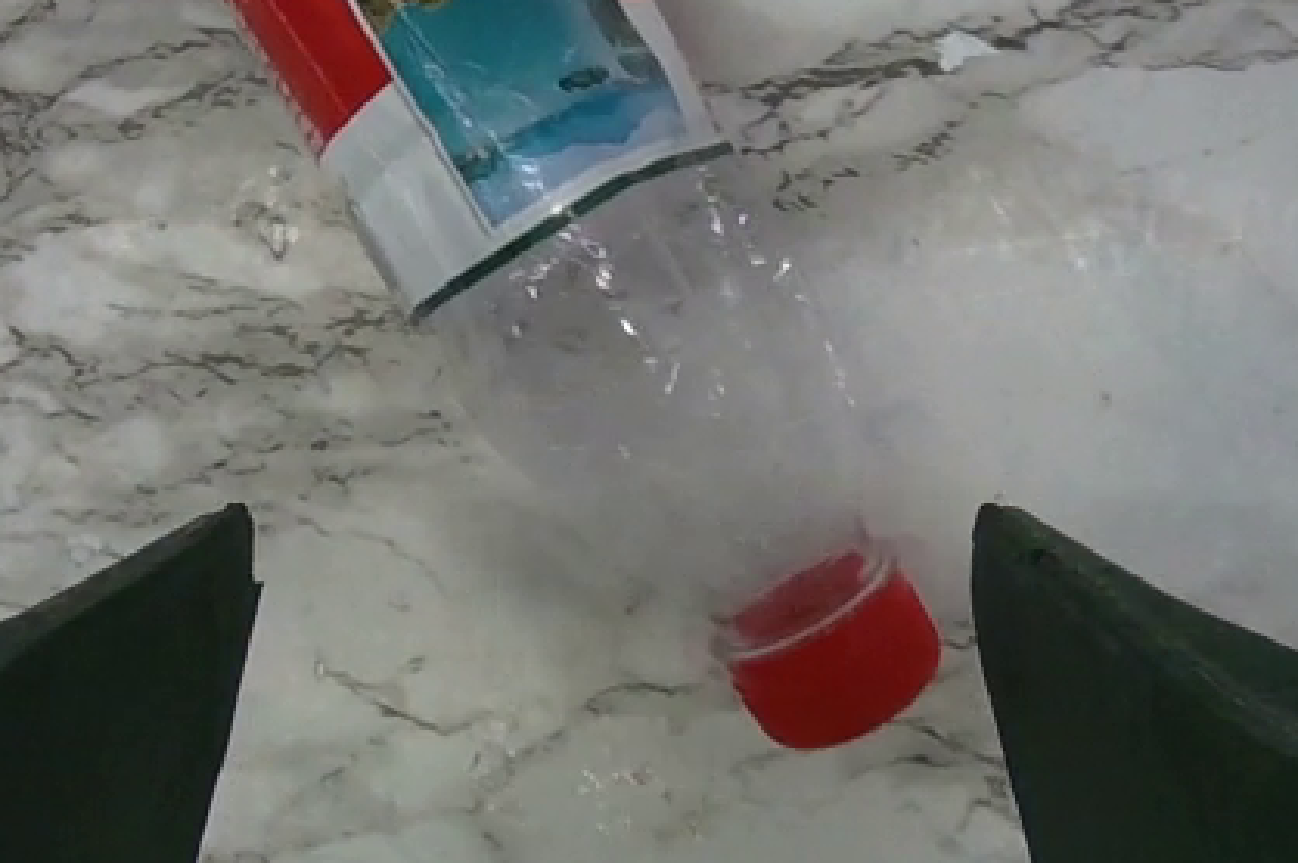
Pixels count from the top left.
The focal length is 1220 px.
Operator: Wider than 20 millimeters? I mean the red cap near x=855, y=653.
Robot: Yep.
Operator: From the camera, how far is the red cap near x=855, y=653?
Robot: 179 millimeters.
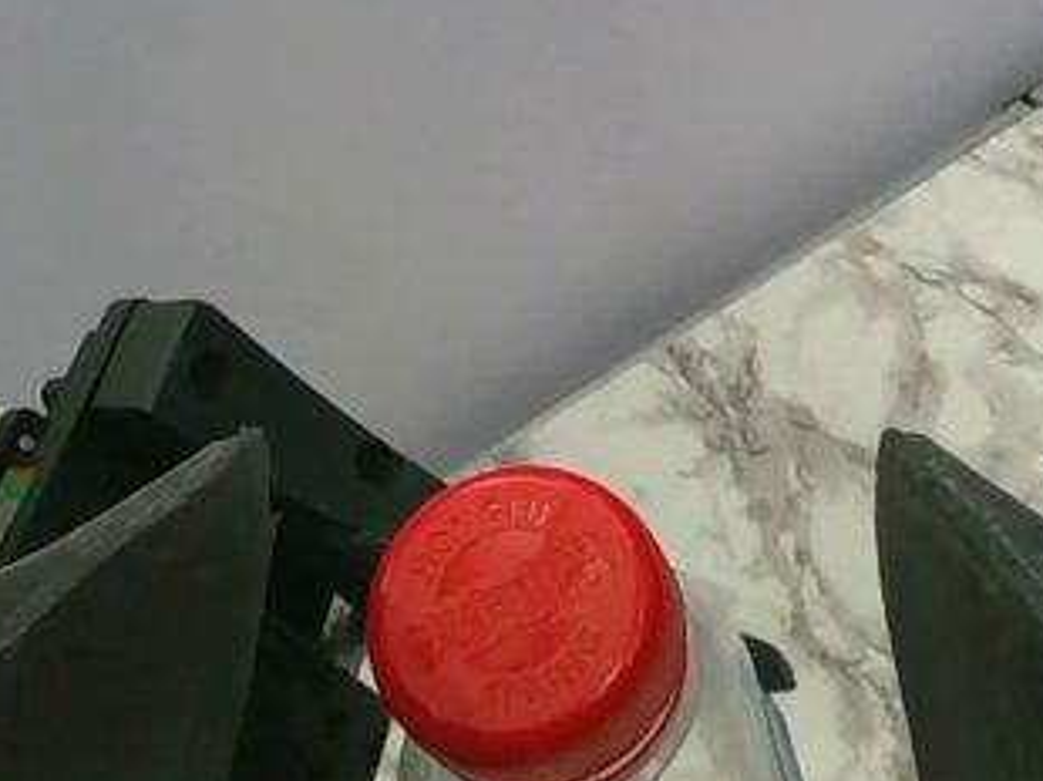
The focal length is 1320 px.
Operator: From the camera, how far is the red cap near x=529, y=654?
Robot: 135 millimeters.
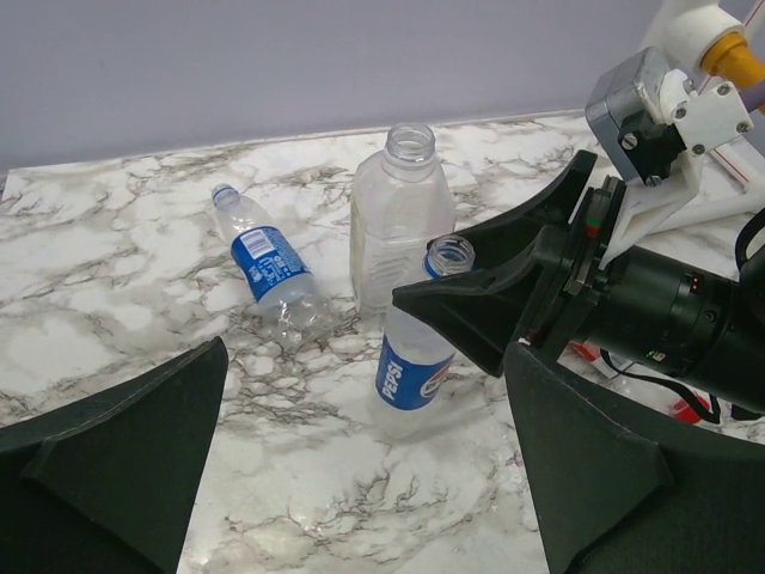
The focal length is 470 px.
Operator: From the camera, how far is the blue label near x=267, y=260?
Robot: 494 millimeters.
